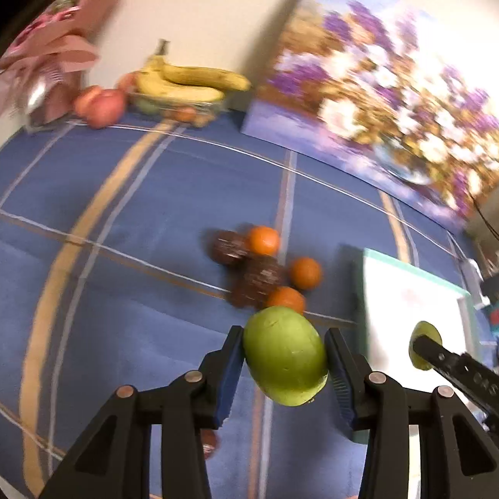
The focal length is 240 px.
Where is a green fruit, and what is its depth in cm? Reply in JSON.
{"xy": [284, 361], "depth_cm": 9.4}
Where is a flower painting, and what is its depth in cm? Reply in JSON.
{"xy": [377, 96], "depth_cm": 30.4}
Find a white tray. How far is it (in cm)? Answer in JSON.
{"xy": [405, 284], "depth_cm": 33.0}
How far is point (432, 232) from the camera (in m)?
0.46
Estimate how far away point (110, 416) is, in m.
0.05
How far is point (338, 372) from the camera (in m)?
0.09
